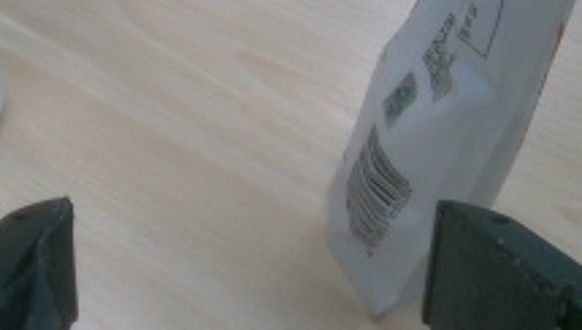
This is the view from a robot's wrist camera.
Camera-to-pixel (58, 96) range? A rough figure will do. Answer: ~23 cm
Camera-to-pouch located at (461, 77) range? A rough figure will do. Answer: ~13 cm
Camera-to-pixel (242, 179) range? A rough figure will do. Answer: ~21 cm
Camera-to-pixel (296, 244) range? A rough figure will do. Answer: ~20 cm
Camera-to-pixel (553, 71) range? A rough figure will do. Answer: ~30 cm
Camera-to-pixel (190, 312) range? A rough figure will do. Answer: ~17 cm
Guess how far pixel (361, 171) is from the lens. A rough figure will do. Answer: ~17 cm
Between the pouch located at (461, 77) and pixel (410, 139), how far is it? A rough figure will do. Answer: ~2 cm
